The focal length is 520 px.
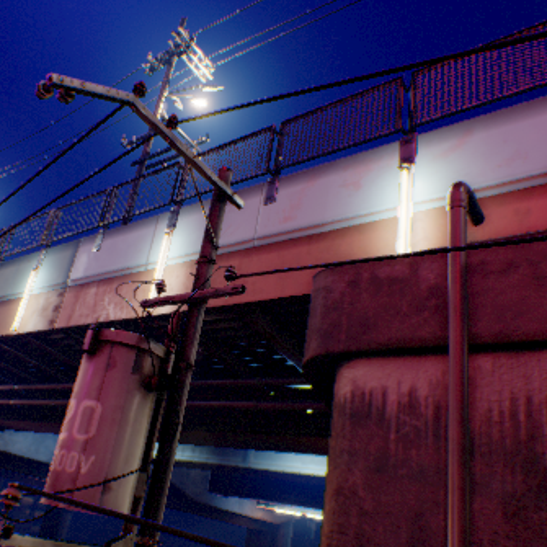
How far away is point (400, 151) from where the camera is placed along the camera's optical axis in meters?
8.76

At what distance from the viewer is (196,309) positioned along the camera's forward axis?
602cm

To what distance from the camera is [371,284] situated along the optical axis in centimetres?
694

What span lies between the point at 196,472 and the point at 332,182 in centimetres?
2584

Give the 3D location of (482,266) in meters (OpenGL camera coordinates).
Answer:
(2.28, 0.05, -6.31)

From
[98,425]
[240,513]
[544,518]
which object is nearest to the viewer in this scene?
[98,425]

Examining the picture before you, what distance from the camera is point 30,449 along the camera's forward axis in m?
21.5

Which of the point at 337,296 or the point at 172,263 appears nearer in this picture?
the point at 337,296

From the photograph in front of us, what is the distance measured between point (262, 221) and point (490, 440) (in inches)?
218

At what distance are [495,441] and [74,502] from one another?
13.6 feet

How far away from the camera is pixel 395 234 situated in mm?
8147

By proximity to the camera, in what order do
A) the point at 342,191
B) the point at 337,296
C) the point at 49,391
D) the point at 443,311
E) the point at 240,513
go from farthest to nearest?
1. the point at 240,513
2. the point at 49,391
3. the point at 342,191
4. the point at 337,296
5. the point at 443,311

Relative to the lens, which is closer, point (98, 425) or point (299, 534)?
point (98, 425)

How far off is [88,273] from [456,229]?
8.68m

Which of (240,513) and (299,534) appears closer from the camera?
(240,513)

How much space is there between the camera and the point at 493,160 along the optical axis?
7851 millimetres

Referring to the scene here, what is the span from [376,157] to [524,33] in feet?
8.52

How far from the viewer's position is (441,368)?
606 centimetres

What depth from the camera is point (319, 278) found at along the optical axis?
7.50m

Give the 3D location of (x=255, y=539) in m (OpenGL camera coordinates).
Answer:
(-1.53, -20.08, -38.54)

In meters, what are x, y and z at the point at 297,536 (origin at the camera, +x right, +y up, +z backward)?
(2.03, -24.74, -48.67)

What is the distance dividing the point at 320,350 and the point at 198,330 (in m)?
1.76

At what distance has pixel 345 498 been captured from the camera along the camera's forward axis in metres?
5.90
